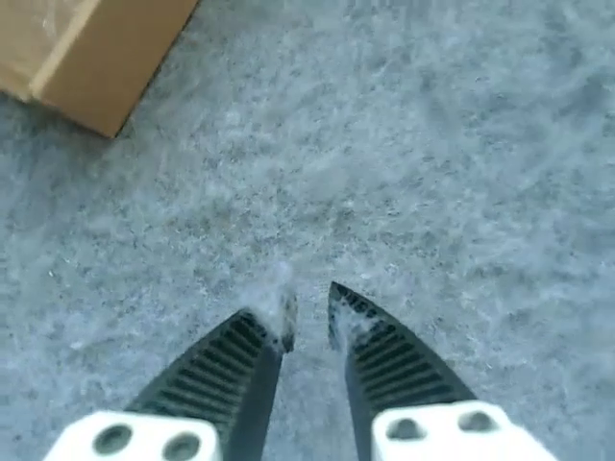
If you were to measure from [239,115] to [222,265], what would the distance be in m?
0.056

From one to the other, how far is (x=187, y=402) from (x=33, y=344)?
115mm

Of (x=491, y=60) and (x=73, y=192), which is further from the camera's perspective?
(x=73, y=192)

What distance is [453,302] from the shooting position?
0.457ft

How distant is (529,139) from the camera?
0.141 metres

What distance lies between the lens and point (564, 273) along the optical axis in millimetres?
134

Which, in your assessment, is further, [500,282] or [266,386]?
[500,282]

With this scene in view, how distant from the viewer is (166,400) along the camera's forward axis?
86 mm

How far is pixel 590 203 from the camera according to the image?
0.444ft

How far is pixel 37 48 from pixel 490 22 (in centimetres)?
18.1

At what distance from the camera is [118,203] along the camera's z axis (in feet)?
0.551

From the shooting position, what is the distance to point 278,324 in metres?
0.110

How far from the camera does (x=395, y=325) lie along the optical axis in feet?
0.341

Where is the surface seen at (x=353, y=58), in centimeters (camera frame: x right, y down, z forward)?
(1.7, -6.2, 15.7)

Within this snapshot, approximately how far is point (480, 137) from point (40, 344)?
0.581 feet

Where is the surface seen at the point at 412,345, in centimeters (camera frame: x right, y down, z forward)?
(2.4, 2.6, 9.9)

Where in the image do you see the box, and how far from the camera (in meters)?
(87, 58), 0.144 meters

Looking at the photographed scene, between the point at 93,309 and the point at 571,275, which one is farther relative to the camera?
the point at 93,309
